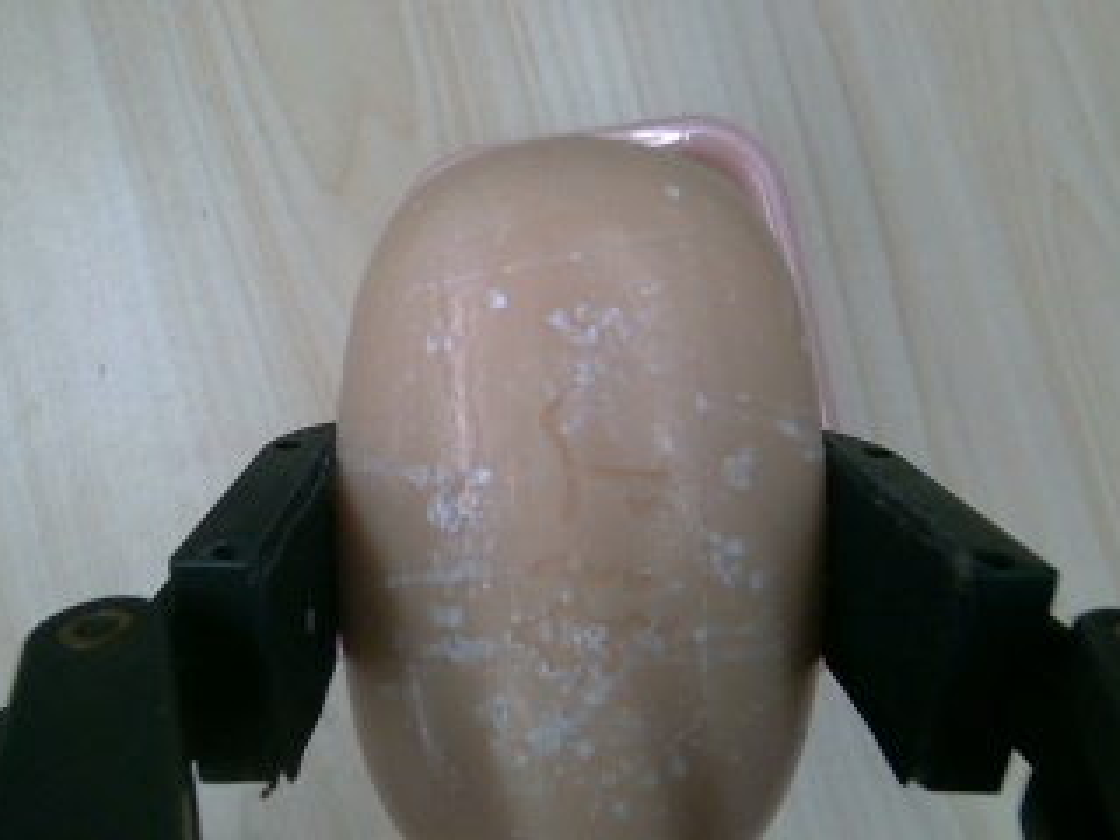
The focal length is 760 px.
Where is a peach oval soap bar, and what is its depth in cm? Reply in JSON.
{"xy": [582, 495], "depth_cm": 6.9}
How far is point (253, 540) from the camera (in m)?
0.067
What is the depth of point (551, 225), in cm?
7.3
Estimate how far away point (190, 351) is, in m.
0.187
